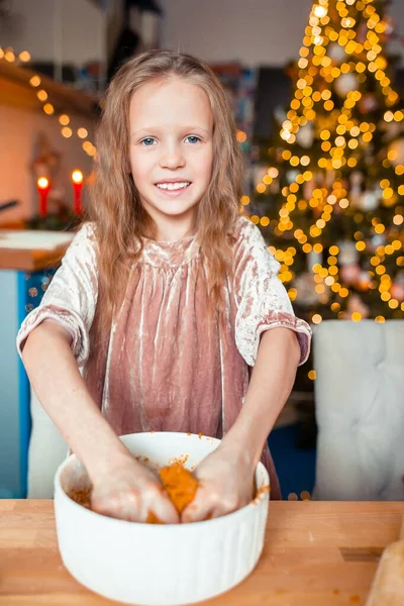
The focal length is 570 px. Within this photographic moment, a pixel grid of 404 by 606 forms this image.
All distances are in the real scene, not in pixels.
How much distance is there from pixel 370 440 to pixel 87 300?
60 cm

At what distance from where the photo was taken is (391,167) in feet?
8.47

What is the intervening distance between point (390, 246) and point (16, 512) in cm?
223

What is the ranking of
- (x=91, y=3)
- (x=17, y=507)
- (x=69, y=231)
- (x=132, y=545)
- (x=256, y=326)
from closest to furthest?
(x=132, y=545)
(x=17, y=507)
(x=256, y=326)
(x=69, y=231)
(x=91, y=3)

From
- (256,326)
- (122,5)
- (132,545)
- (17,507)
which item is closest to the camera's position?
(132,545)

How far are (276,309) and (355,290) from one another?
1.85 meters

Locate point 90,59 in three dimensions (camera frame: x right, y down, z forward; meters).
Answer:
(-0.64, -1.41, 3.29)

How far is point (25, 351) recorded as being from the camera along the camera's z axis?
78 centimetres

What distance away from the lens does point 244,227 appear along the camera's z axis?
1.04 meters

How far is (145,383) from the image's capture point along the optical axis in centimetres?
101

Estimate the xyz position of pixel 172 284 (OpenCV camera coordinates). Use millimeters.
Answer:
(-54, -34, 1037)

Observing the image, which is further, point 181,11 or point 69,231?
point 181,11

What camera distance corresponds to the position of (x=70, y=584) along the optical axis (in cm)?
55

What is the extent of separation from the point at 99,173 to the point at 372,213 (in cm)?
178

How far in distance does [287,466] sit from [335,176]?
132 cm

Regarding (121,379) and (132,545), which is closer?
(132,545)

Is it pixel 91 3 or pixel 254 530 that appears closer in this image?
pixel 254 530

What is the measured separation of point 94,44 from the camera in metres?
3.30

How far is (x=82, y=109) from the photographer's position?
3.62 metres

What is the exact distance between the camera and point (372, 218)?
8.43 feet

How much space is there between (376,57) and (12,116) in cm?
177

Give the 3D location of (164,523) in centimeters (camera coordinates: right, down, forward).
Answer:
(-3, 20, 52)

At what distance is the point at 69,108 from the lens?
3.42 m
